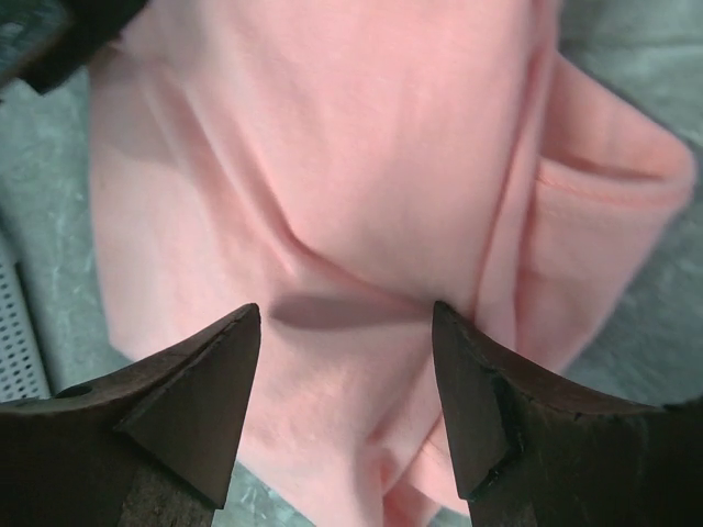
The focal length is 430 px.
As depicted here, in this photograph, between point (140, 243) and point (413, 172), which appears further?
point (140, 243)

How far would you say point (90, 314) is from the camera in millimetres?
364

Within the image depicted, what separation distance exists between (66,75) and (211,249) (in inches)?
4.63

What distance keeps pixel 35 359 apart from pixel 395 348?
506 millimetres

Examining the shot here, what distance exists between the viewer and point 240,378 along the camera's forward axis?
0.409 ft

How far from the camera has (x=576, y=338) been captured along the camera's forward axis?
123 millimetres

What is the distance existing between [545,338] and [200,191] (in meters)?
0.137

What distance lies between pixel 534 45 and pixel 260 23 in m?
0.080

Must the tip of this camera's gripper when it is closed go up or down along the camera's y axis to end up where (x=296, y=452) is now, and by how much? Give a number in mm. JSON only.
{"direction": "down", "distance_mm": 59}

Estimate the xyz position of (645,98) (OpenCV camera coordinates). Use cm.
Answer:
(6.9, -3.9, 10.3)

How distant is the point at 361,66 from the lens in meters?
0.117

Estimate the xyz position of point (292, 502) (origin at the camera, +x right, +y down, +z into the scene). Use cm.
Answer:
(-3.0, 10.8, 19.2)

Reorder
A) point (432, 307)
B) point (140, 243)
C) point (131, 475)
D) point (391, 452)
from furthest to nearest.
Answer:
point (140, 243)
point (391, 452)
point (432, 307)
point (131, 475)

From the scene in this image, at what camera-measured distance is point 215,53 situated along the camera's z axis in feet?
0.481

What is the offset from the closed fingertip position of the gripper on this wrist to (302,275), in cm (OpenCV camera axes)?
(-1.5, -1.4, 0.2)

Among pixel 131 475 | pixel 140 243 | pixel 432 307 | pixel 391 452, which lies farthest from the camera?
pixel 140 243

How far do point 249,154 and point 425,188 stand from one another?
66mm

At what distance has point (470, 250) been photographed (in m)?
0.121

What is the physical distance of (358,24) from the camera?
0.114m

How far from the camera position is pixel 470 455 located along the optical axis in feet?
0.318

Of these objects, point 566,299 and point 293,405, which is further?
point 293,405

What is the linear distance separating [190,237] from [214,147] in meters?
0.046

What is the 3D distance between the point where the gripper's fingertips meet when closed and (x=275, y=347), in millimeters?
34

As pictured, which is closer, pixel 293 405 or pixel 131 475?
pixel 131 475

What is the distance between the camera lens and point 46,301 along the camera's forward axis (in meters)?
0.424

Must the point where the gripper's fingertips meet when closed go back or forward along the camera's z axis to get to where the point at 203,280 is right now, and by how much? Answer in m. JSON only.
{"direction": "forward", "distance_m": 0.038}

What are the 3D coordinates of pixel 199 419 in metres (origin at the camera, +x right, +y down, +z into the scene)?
(-0.035, 0.035, 0.094)
